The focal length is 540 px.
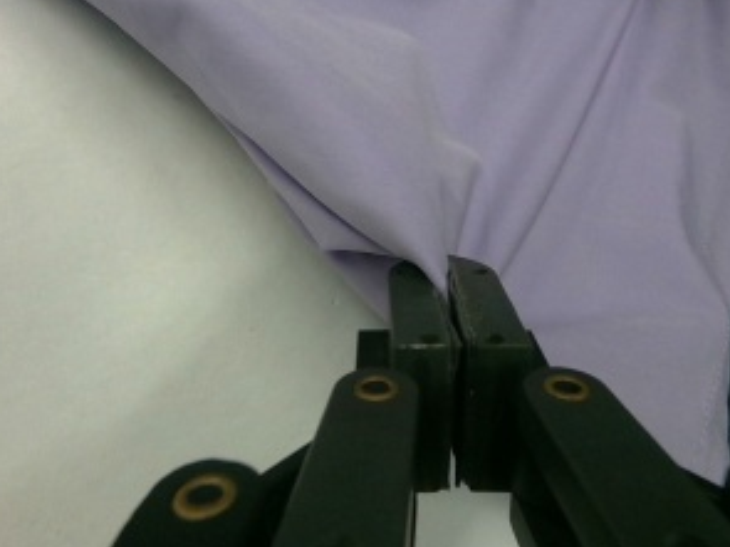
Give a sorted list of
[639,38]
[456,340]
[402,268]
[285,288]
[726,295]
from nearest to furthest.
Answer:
[456,340], [402,268], [285,288], [726,295], [639,38]

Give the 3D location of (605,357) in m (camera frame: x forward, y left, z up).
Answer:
(0.131, -0.060, -0.021)

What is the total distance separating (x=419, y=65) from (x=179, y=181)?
0.07m

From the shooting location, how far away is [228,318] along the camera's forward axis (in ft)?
0.42

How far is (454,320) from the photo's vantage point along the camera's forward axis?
9.0 centimetres

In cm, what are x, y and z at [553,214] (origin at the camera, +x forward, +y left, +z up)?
(14.9, -5.3, 1.7)

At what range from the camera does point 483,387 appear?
0.08 metres

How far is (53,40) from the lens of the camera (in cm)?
14.3

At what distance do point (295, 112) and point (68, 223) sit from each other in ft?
0.20

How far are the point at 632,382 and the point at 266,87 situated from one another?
0.11 meters

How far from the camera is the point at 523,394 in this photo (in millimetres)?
70

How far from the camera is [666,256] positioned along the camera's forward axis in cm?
15.3

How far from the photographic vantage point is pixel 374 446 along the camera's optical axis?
0.197 ft

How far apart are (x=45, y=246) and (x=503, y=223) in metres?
0.11

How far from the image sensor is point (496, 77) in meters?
0.16

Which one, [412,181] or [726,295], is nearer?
[412,181]

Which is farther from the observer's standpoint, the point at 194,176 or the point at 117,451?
the point at 194,176

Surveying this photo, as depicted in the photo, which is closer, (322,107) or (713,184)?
(322,107)

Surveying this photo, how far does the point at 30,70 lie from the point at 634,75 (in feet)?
0.60

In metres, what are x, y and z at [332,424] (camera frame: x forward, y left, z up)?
(0.064, 0.004, -0.018)

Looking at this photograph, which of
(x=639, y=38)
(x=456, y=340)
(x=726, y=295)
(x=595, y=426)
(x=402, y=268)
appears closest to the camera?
(x=595, y=426)

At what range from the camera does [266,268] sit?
0.14 m

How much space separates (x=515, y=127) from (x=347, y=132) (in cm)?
6.9
